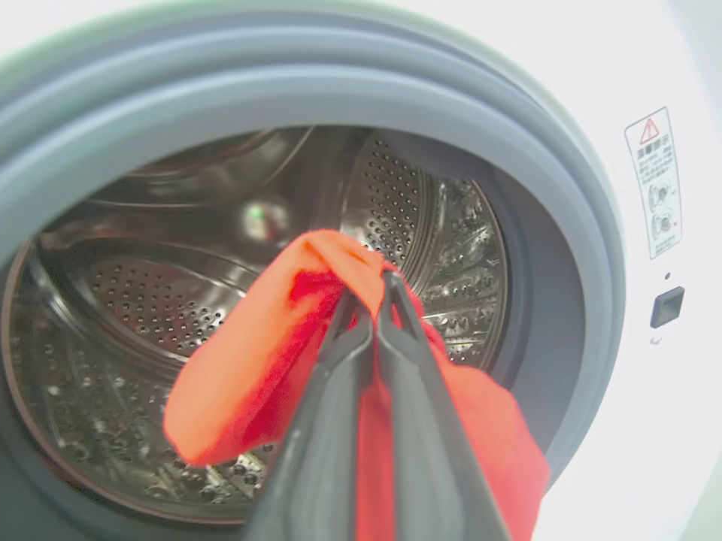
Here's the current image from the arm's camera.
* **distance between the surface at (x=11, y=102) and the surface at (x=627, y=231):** 23.1 cm.
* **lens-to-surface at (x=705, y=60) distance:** 13.9 cm.
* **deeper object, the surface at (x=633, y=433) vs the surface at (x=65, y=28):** The surface at (x=633, y=433).
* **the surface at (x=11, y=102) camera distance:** 8.8 cm.
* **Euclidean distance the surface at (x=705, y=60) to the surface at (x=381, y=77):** 14.3 cm.
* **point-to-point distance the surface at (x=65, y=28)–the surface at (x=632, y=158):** 20.1 cm.
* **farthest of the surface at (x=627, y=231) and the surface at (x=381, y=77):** The surface at (x=627, y=231).
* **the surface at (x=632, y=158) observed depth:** 15.4 cm.
